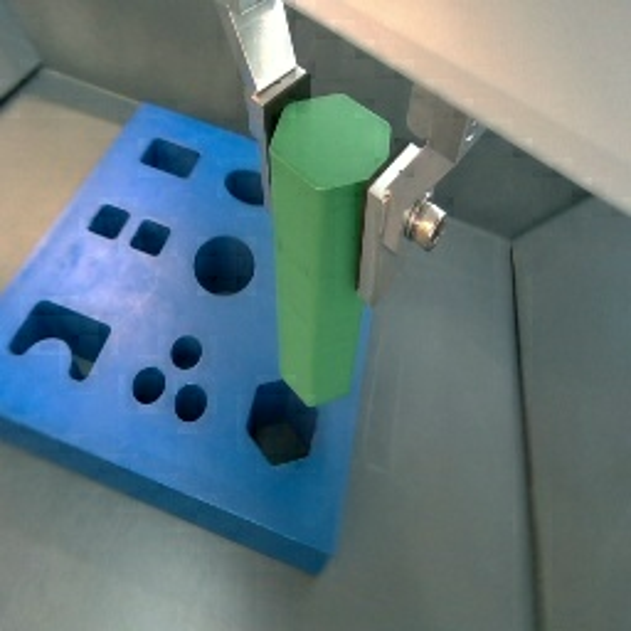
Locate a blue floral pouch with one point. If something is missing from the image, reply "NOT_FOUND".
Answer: NOT_FOUND
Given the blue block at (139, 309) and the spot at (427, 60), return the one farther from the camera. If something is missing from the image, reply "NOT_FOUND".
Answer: the blue block at (139, 309)
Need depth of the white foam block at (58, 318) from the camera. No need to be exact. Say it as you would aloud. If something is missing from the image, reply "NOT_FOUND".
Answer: NOT_FOUND
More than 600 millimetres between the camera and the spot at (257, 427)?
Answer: no
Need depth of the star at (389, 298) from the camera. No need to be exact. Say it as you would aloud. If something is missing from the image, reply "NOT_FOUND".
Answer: NOT_FOUND
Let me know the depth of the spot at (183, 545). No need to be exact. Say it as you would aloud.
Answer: two hundred thirty-three millimetres
